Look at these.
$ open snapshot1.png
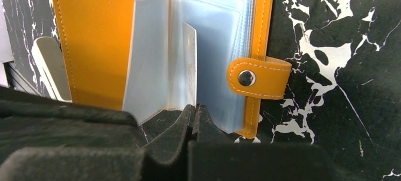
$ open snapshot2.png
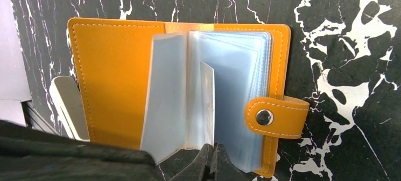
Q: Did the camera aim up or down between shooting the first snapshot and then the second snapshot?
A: Up
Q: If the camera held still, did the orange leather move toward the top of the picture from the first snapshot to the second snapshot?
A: No
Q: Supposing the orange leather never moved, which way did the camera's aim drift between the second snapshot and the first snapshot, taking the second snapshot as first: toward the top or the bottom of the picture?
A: The bottom
